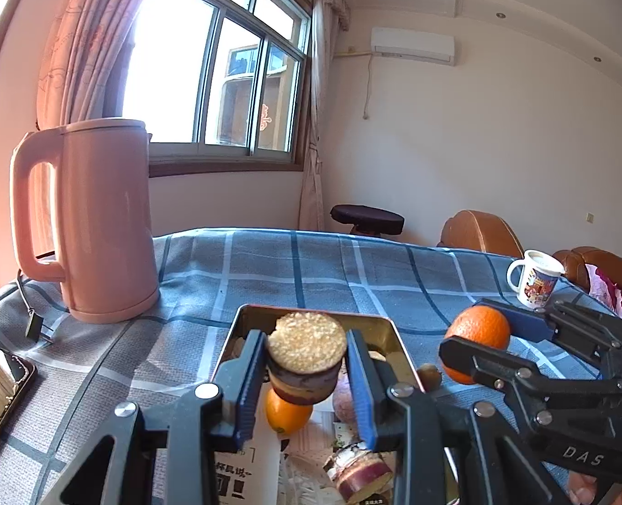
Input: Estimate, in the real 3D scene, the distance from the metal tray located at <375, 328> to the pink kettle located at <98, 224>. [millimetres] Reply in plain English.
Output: As the crow flies, the metal tray located at <375, 328> to the pink kettle located at <98, 224> is 316 mm.
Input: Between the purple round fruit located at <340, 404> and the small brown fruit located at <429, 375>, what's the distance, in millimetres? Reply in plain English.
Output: The Euclidean distance from the purple round fruit located at <340, 404> to the small brown fruit located at <429, 375> measures 105 mm.
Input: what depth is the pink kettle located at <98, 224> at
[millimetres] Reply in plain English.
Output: The z-distance from the camera to the pink kettle located at <98, 224> is 238 mm.
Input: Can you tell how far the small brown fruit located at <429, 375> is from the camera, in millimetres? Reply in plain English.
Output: The camera sees the small brown fruit located at <429, 375> at a depth of 227 mm.
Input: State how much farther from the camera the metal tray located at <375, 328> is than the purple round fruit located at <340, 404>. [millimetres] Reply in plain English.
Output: Depth-wise, the metal tray located at <375, 328> exceeds the purple round fruit located at <340, 404> by 97 mm.
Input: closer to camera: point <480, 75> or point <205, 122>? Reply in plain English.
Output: Measured from the camera, the closer of point <480, 75> and point <205, 122> is point <205, 122>.
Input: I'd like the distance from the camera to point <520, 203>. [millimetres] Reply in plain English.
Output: The distance from the camera to point <520, 203> comes out to 2036 mm.
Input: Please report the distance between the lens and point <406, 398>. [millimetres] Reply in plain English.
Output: The depth at point <406, 398> is 72 mm.
